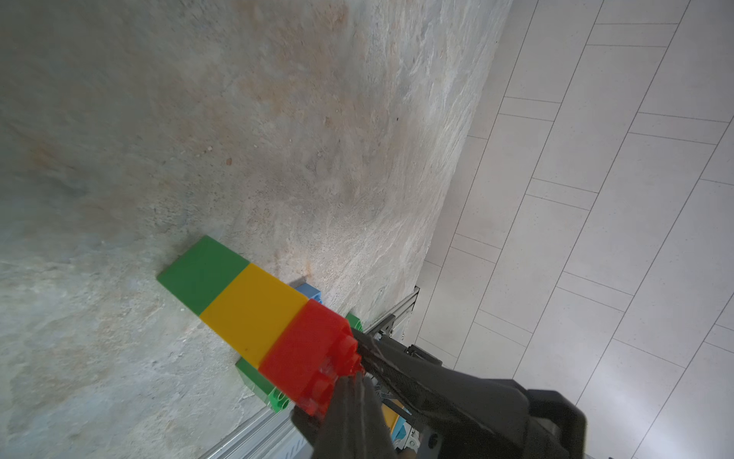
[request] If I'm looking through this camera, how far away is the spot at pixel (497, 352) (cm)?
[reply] 67.5
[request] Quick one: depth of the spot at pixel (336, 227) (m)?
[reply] 0.252
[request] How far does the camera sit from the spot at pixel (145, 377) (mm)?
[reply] 138
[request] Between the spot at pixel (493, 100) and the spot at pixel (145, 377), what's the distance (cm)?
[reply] 76.4
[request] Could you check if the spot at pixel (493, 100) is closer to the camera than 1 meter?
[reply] Yep.
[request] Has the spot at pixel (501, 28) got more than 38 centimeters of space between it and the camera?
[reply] Yep.
